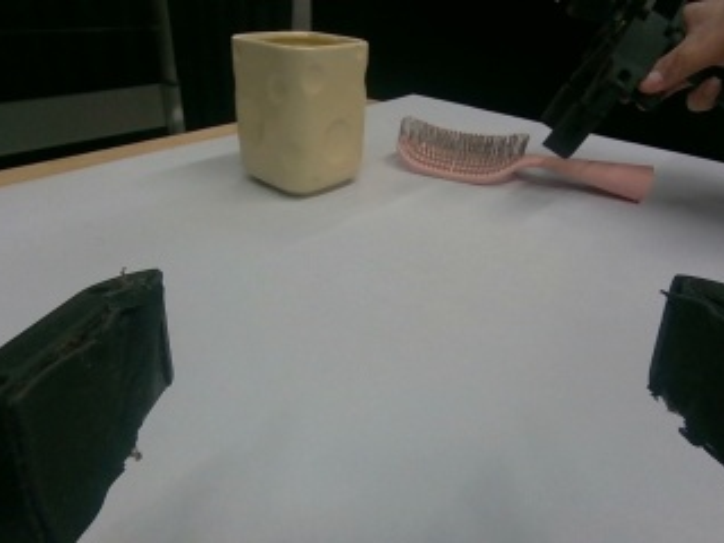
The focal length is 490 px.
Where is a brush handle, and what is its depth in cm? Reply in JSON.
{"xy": [625, 179], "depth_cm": 41.8}
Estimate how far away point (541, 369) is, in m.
0.234
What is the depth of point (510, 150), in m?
0.448
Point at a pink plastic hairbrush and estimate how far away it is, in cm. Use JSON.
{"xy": [464, 157], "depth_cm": 44.7}
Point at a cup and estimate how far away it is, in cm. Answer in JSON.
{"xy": [299, 69], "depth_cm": 33.2}
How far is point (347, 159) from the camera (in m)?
0.398
